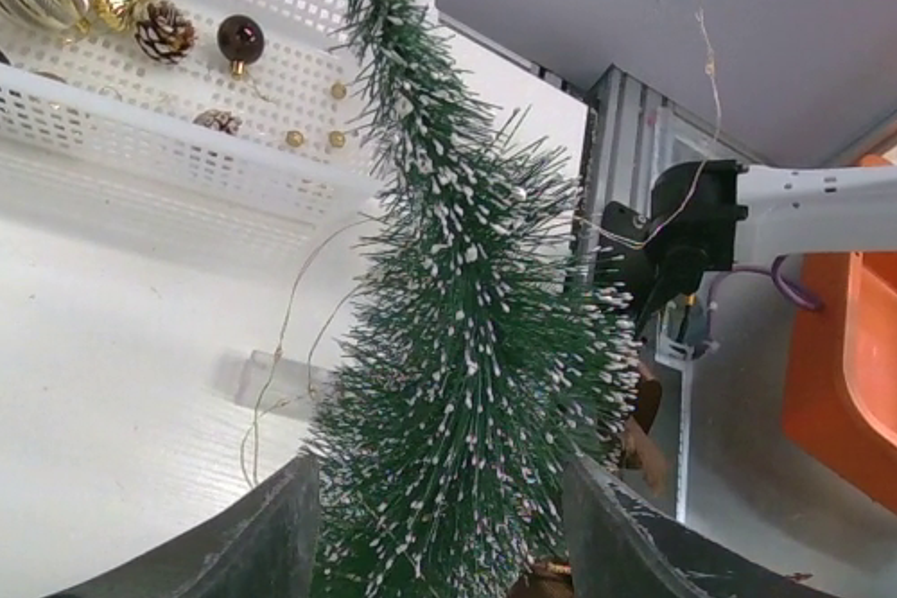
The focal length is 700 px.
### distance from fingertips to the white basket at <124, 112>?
14.5 inches, roughly.

